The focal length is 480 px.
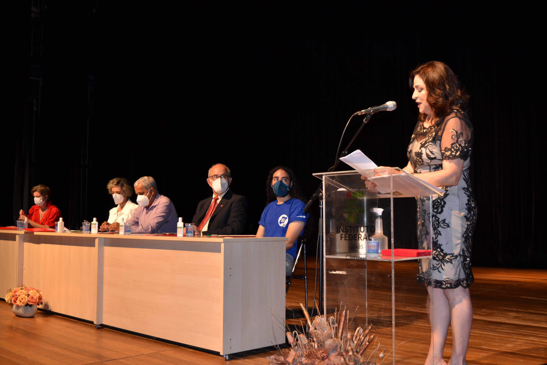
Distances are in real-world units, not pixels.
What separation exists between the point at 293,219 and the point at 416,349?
70.1 inches

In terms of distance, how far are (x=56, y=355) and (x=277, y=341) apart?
129 cm

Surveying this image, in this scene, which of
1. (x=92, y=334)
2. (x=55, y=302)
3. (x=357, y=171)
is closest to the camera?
(x=357, y=171)

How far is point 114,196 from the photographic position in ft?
17.3

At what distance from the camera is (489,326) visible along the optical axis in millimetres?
3521

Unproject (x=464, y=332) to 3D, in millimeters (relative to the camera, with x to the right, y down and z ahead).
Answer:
(788, 617, 1959)

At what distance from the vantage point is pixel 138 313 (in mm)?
3189

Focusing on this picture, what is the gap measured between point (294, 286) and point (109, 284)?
9.61 ft

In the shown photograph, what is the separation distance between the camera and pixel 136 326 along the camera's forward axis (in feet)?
10.5

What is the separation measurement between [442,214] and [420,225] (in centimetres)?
10

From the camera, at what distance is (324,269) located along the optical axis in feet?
6.27

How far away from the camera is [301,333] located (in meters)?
2.78

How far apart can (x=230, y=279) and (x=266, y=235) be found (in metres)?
1.12

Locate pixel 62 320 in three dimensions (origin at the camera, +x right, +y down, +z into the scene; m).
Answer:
(-1.69, 1.11, 3.83)

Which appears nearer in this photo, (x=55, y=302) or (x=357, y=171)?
(x=357, y=171)

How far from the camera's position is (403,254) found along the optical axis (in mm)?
1812

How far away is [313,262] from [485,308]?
17.1ft

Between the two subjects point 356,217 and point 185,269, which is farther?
point 185,269

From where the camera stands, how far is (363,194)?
73.9 inches

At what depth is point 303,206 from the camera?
3682 mm

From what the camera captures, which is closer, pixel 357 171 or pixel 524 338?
pixel 357 171

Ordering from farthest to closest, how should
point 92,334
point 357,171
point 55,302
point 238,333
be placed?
point 55,302 > point 92,334 > point 238,333 > point 357,171

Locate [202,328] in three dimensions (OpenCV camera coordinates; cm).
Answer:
(-41, 85, 275)
